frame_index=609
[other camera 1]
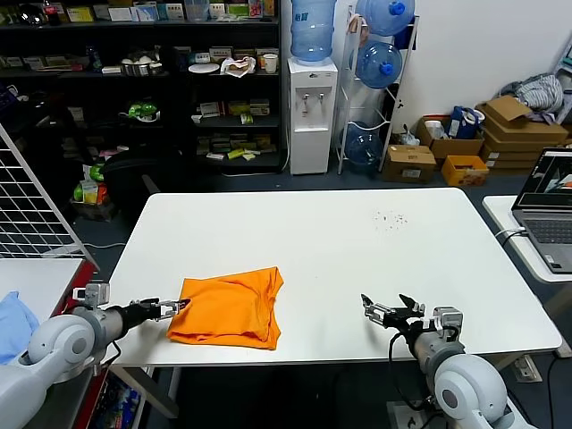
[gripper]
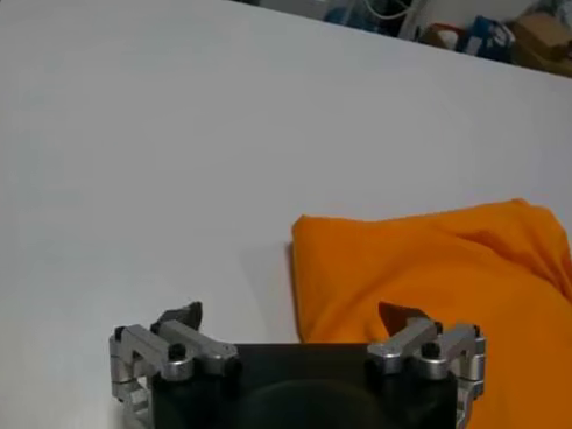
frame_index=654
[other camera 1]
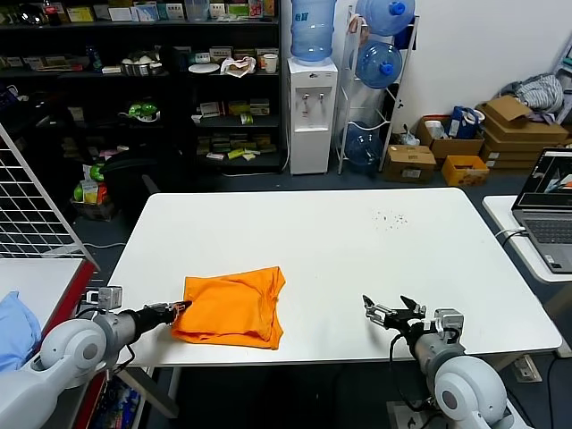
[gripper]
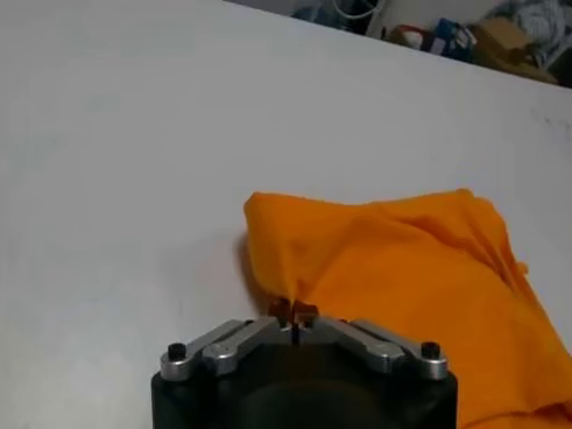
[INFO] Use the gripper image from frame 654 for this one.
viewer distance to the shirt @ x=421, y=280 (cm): 28.8
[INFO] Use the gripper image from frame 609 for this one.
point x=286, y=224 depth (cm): 29.2
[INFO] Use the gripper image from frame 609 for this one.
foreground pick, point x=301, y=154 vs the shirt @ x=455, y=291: shirt @ x=455, y=291
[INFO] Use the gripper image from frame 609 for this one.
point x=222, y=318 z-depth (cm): 22.9
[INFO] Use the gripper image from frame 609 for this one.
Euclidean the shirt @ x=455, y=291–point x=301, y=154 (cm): 17.1
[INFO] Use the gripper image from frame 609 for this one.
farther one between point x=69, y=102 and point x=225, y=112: point x=225, y=112
